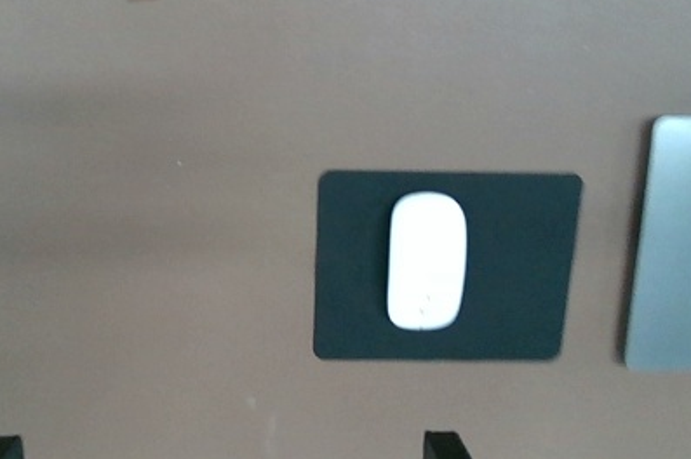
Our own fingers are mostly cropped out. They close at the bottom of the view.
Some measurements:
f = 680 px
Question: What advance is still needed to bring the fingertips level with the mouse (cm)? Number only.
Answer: 36.8

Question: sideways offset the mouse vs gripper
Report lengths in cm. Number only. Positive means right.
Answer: +13.4

